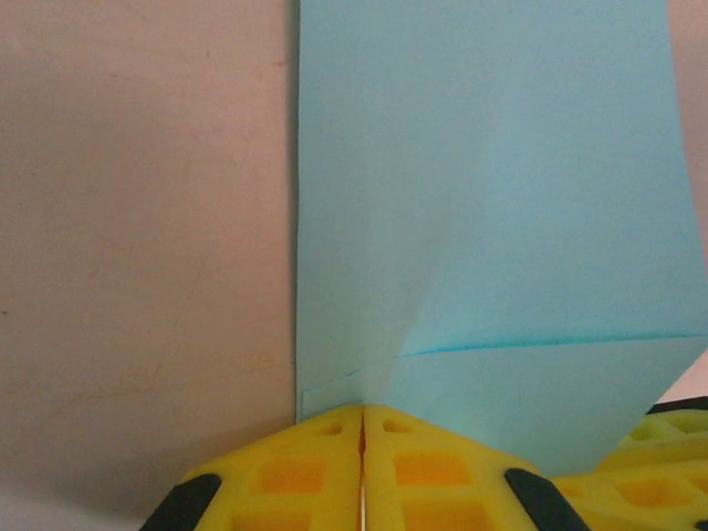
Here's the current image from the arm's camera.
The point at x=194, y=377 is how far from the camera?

3 in

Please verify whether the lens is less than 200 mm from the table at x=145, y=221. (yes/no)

yes

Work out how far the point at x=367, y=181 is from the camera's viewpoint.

3 in

